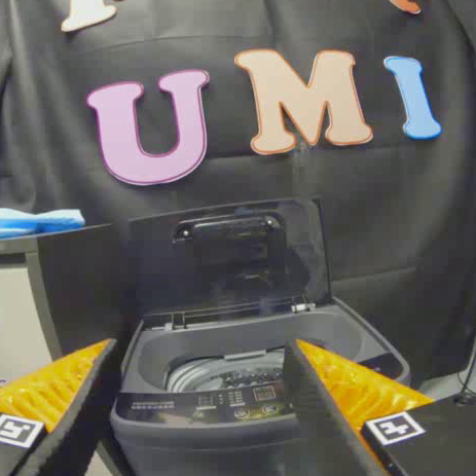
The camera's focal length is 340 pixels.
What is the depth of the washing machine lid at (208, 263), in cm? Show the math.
Actual size: about 32.8 cm
Edges: (137, 273), (323, 249)
Apparent size = sqrt((323 - 137)^2 + (273 - 249)^2) = 188 px
Depth = focal length * actual size / apparent size = 340 * 32.8 / 188 = 59.3 cm
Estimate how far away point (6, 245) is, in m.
0.274
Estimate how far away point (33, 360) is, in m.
0.279
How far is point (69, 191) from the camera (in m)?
0.778
